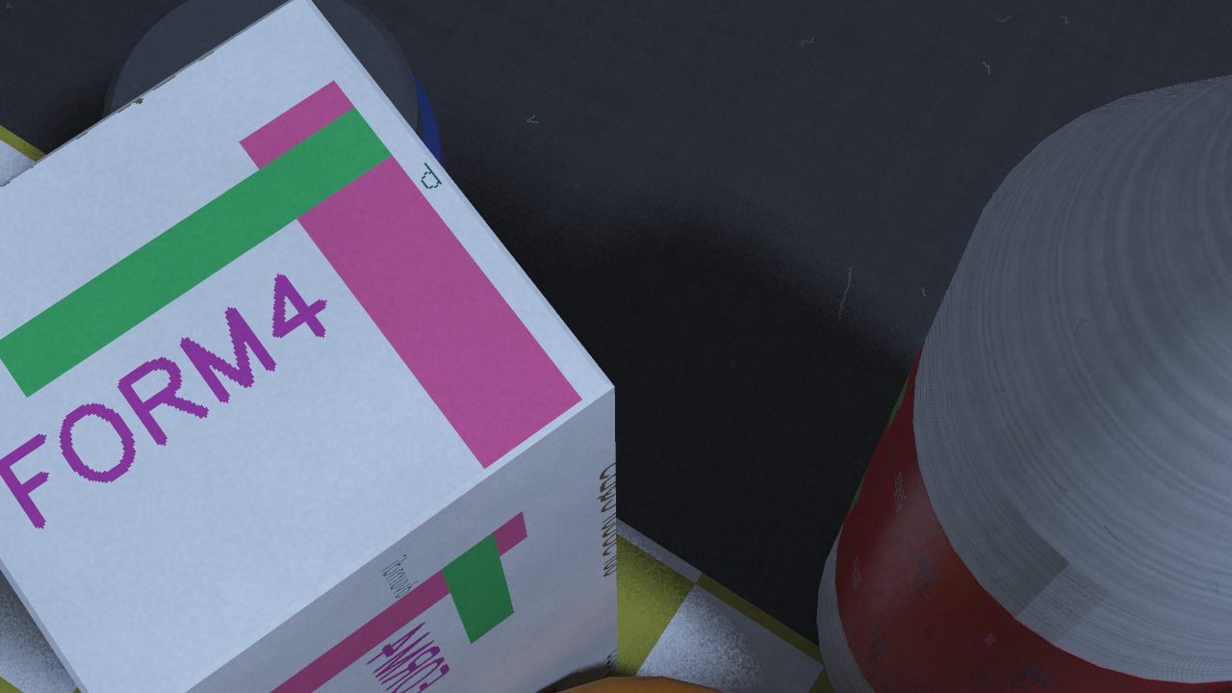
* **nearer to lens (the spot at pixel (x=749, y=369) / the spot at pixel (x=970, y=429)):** spot at pixel (x=970, y=429)
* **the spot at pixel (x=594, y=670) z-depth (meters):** 0.409
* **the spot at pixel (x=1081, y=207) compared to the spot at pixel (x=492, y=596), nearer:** spot at pixel (x=1081, y=207)
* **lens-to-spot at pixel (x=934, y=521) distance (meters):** 0.285
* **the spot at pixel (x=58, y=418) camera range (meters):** 0.235
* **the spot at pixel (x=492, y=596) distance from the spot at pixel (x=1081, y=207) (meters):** 0.106
